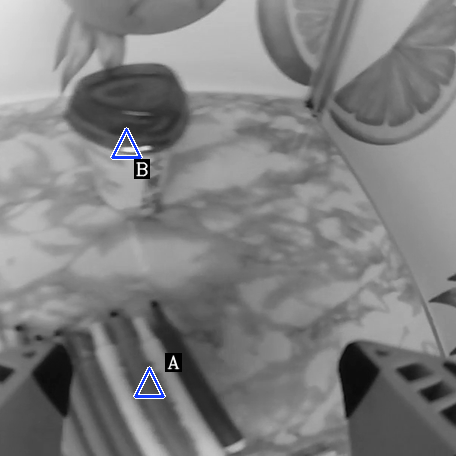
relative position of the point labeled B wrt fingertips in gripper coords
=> 54 millimeters to the left, 38 millimeters up and 134 millimeters forward.
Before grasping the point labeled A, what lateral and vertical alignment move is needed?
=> Move 39 millimeters to the left and 87 millimeters down to align with the point labeled A.
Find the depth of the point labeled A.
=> It's 172 millimeters away.
